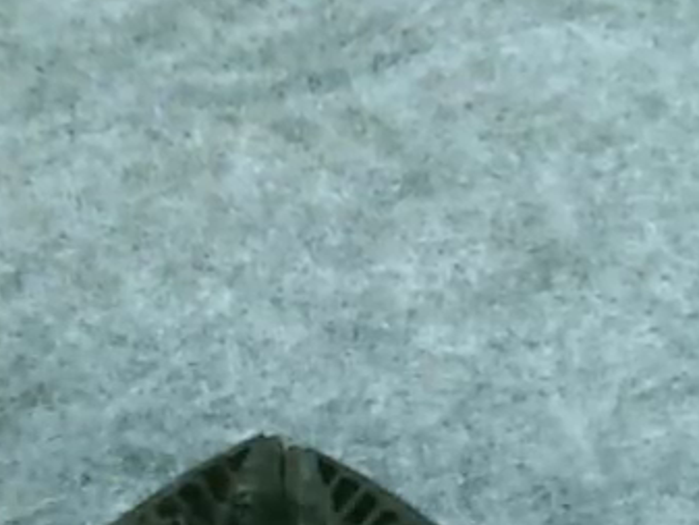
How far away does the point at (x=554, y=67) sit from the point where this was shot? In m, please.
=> ~0.153m
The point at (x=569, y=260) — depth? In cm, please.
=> ~14.8cm
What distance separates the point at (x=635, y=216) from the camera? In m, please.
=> ~0.149m
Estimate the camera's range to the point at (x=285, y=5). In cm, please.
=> ~15.6cm
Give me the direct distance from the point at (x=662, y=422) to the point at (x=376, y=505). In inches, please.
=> ~2.2in
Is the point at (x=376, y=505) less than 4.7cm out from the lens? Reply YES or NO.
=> NO
